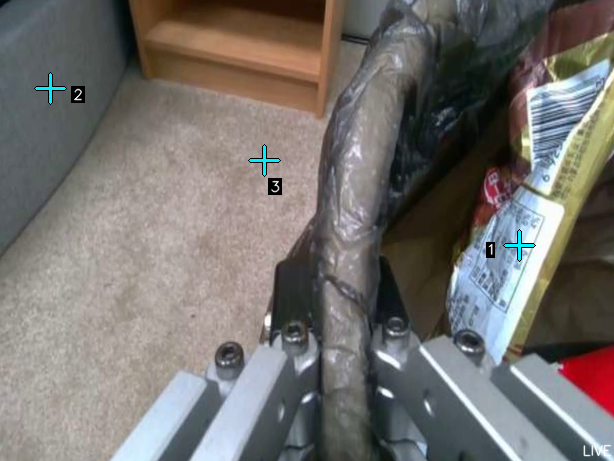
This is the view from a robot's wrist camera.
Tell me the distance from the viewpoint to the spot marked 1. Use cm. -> 13.7 cm
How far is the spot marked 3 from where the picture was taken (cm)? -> 61.8 cm
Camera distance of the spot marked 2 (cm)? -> 50.4 cm
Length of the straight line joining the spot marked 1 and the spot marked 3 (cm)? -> 51.8 cm
